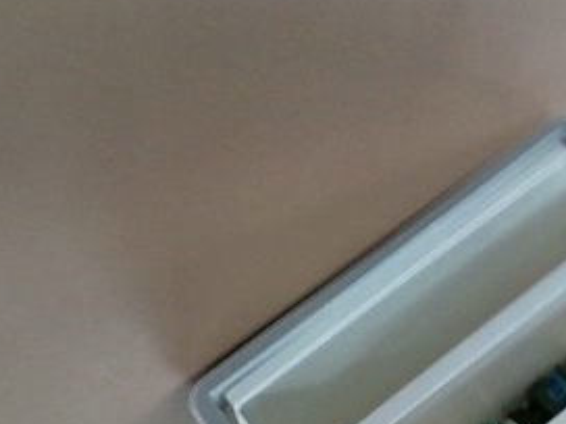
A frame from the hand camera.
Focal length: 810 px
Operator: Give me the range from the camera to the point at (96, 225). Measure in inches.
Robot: 14.2 inches
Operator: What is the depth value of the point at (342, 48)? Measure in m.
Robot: 0.375 metres
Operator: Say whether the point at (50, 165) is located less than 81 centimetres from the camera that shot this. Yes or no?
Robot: yes
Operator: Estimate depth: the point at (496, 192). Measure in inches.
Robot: 18.1 inches
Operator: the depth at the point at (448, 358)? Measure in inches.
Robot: 16.6 inches
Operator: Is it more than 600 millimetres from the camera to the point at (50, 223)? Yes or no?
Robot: no
